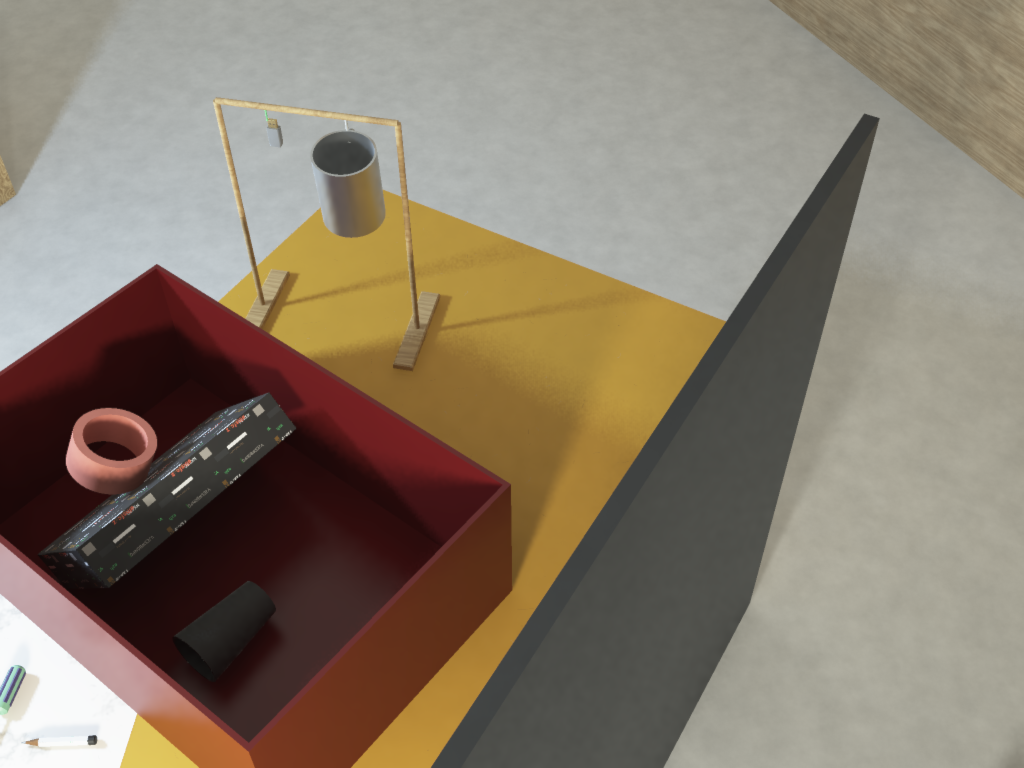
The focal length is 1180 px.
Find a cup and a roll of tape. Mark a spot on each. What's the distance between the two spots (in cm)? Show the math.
Cup: pixel (224, 630), depth ≈ 137.2 cm
Roll of tape: pixel (107, 470), depth ≈ 139.1 cm
Gap across the image ≈ 23.3 cm
Depth gap = 139.1 − 137.2 = 1.9 cm
Distance = √(gap across the image² + depth gap²) = √(23.3² + 1.9²) = 23.4 cm
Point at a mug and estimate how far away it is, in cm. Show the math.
Location: (348, 193)
Opposite edges: (339, 130), (360, 236)
Size in the image = √((360 − 339)² + (236 − 130)²) = 108 px
Real size ≈ 14.0 cm
Distance from the camera = focal length × real size ÷ size in the image = 1180 × 14.0 ÷ 108 = 153.0 cm
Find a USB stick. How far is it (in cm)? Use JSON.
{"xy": [274, 133], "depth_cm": 156.1}
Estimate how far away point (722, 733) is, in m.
2.106
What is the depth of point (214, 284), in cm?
290.3
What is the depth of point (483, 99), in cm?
342.3
